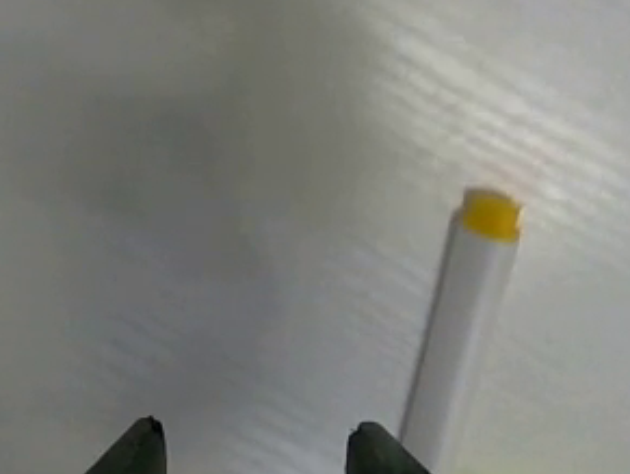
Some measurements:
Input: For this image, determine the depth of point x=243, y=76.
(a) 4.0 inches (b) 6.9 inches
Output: b
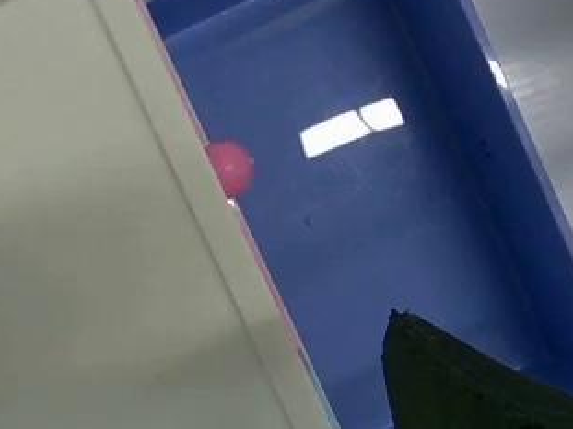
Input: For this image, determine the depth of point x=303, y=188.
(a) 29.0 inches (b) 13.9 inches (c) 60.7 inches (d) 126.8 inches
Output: b
